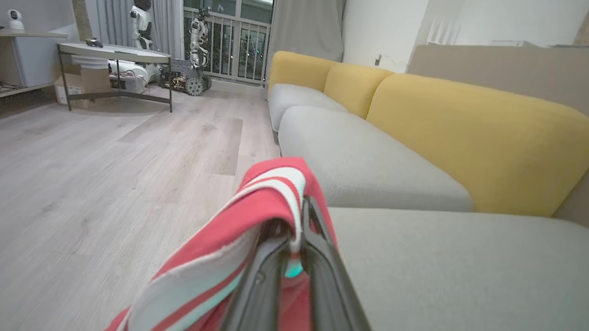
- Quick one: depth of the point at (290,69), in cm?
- approx. 278.1 cm
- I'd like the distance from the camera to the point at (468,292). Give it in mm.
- approx. 382 mm
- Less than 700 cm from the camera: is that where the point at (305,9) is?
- yes
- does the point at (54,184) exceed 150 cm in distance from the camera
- no
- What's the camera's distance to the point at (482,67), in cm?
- approx. 122.5 cm
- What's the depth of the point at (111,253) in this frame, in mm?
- approx. 764 mm
